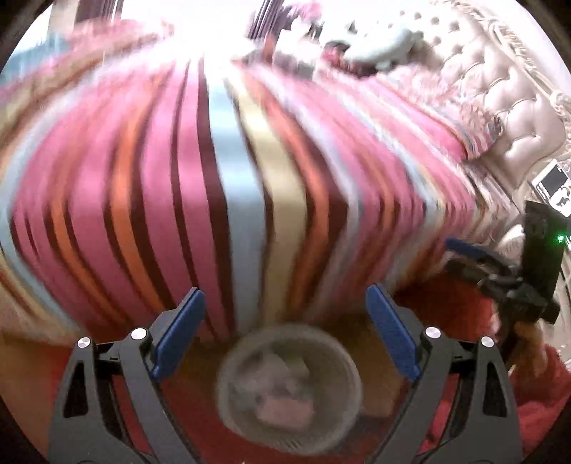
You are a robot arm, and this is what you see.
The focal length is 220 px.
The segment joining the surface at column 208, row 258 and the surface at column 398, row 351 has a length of 16.4 cm.
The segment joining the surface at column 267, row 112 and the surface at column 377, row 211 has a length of 17.3 cm.
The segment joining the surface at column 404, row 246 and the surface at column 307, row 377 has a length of 33.0 cm.
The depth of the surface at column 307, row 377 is 39.2 cm.
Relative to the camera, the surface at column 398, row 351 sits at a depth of 7.0 cm.
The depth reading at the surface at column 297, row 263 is 23.4 cm.
